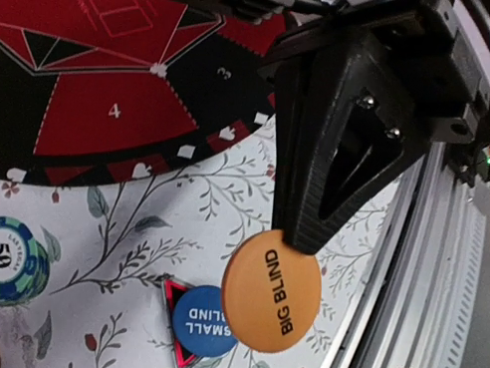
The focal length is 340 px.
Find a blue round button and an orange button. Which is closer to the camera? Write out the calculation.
Blue round button: pixel (200, 326), depth ≈ 20.6 cm
Orange button: pixel (271, 288), depth ≈ 12.9 cm
Compare the depths: 12.9 < 20.6
Closer to the camera: orange button
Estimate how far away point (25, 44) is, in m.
0.209
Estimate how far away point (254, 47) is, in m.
0.338
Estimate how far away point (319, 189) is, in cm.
12.9
